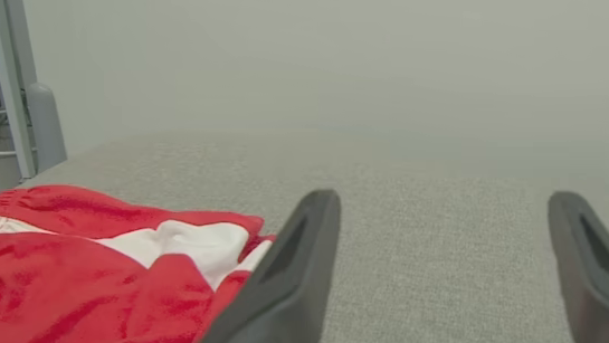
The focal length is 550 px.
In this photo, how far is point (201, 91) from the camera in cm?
86.8

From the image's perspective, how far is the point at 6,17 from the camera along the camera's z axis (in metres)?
0.978

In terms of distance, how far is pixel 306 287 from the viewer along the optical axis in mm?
84

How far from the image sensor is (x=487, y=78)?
2.286 ft

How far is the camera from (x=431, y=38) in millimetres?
702

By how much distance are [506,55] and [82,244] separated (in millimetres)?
546

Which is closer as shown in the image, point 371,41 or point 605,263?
point 605,263

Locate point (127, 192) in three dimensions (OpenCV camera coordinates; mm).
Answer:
(-121, 15, 437)

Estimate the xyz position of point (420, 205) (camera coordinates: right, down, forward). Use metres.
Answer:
(0.085, 0.025, 0.402)

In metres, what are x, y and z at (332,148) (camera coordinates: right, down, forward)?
(0.026, -0.021, 0.515)

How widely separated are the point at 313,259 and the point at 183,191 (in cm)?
35.6

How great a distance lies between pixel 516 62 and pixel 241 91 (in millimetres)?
396

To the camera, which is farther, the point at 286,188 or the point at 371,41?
the point at 371,41

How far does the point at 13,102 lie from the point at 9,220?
2.606ft

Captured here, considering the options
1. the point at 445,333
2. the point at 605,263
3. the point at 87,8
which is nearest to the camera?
the point at 605,263

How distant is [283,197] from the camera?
1.361 ft

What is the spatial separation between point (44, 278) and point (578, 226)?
0.903 feet

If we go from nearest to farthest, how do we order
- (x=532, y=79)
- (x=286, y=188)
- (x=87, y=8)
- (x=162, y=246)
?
(x=162, y=246) → (x=286, y=188) → (x=532, y=79) → (x=87, y=8)

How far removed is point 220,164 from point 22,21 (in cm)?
60.1

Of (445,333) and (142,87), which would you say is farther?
(142,87)

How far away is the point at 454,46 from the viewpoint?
2.283 feet

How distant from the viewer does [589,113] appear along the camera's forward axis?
66.3 cm

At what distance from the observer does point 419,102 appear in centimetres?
74.8
